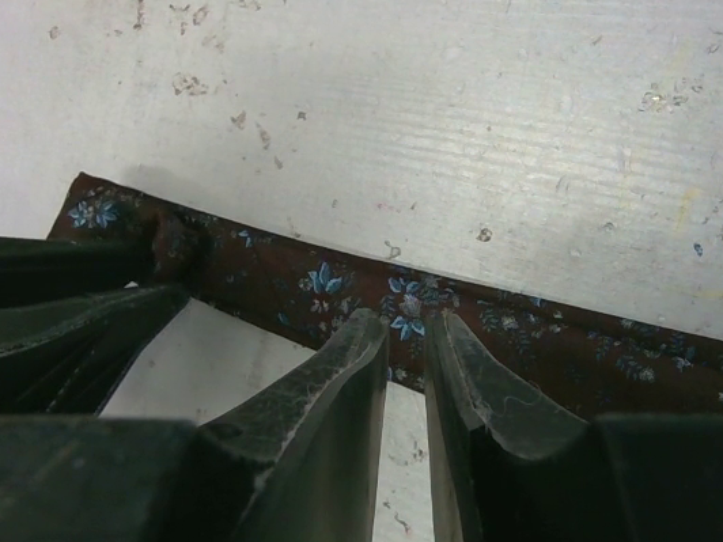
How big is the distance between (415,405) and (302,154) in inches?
4.43

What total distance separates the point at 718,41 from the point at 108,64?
0.898 ft

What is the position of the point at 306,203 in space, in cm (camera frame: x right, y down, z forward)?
(-2.2, -2.8, 24.9)

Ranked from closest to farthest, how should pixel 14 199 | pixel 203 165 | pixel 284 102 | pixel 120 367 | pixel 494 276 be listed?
pixel 494 276 < pixel 120 367 < pixel 284 102 < pixel 203 165 < pixel 14 199

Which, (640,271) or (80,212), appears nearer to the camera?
(640,271)

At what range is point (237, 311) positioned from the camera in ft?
0.839

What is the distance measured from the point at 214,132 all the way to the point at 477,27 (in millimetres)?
127

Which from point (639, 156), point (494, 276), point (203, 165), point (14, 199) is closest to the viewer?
point (639, 156)

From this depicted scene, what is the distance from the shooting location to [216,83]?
271mm

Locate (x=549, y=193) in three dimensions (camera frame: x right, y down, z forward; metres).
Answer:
(0.066, -0.027, 0.202)

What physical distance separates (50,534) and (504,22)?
21.6cm

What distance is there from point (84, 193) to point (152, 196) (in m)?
0.031

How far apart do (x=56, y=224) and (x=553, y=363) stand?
0.220m

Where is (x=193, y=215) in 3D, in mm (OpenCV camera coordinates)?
(-73, -25, 268)

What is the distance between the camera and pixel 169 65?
0.284 meters

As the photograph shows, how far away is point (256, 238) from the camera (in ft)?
0.811

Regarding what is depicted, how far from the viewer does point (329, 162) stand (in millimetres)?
243

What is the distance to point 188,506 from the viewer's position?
0.040 metres

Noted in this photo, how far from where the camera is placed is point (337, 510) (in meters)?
0.086

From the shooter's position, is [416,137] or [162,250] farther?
[162,250]

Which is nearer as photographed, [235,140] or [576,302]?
[576,302]

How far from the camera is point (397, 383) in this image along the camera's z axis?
0.230m

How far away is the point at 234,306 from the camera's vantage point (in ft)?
0.836
